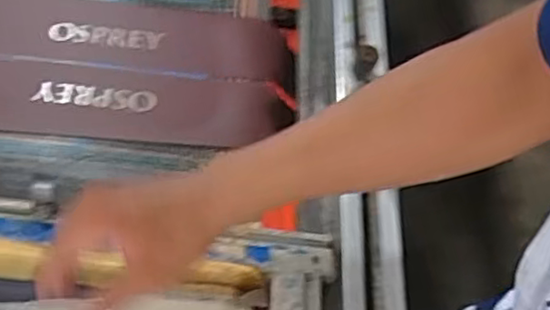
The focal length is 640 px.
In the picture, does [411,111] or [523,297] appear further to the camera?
[523,297]

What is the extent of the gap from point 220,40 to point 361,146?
32.4 centimetres

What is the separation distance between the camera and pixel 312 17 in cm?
72.8

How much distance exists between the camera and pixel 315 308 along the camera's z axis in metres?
0.524

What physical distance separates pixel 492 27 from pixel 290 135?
133 millimetres

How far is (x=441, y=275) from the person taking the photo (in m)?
1.349

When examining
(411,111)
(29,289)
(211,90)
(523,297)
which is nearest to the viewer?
(411,111)

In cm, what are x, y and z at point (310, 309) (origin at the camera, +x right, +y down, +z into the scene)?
(2.8, 12.5, 52.3)

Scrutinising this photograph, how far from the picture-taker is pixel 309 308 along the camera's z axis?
523 mm

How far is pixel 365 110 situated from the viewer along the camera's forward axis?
16.43 inches

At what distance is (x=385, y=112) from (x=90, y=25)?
401 mm

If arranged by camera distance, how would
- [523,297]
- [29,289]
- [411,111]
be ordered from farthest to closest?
[29,289], [523,297], [411,111]

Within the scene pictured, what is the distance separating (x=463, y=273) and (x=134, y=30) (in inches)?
36.47

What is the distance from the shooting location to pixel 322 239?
1.838 feet

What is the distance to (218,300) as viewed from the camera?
539mm

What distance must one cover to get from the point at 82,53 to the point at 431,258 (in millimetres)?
916

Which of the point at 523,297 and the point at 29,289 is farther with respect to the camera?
the point at 29,289

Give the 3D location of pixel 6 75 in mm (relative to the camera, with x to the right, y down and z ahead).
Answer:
(-278, -84, 632)

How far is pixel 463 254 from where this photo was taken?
1.349 m

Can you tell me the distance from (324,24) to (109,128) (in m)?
0.269

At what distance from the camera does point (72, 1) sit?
0.693m

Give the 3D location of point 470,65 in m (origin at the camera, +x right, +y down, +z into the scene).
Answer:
(0.111, -0.052, 0.396)
